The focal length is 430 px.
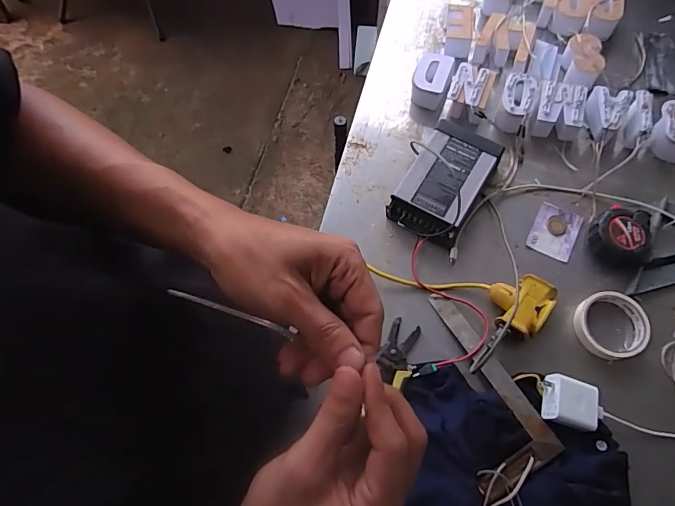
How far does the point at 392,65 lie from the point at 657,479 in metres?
0.745

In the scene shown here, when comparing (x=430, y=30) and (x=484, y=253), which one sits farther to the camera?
(x=430, y=30)

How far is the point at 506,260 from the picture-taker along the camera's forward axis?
603mm

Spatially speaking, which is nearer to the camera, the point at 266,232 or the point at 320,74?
the point at 266,232

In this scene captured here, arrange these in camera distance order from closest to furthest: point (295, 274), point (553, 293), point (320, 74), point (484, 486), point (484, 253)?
point (295, 274) < point (484, 486) < point (553, 293) < point (484, 253) < point (320, 74)

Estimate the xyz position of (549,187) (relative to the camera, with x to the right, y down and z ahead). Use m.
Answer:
(0.342, -0.106, 0.673)

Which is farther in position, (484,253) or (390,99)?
(390,99)

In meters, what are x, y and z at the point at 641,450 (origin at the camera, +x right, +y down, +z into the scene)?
(0.383, 0.250, 0.518)

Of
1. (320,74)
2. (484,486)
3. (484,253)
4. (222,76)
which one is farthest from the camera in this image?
(222,76)

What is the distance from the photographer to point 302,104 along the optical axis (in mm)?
1788

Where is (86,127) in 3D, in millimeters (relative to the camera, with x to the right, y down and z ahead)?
(-176, -88, 321)

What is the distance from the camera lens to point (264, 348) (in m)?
0.327

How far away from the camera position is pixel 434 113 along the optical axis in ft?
2.407

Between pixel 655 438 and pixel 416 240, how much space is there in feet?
1.320

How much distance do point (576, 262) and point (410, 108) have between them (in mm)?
373

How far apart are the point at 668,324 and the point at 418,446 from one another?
53.0 cm

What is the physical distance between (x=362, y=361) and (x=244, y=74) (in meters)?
1.976

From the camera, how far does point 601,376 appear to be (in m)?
0.545

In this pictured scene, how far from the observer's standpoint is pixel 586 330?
57.4 centimetres

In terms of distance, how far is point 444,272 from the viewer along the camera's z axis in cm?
62.6

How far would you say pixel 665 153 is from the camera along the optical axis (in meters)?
0.661

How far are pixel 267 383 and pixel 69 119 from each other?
0.764 ft

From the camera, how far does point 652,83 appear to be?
0.719 metres
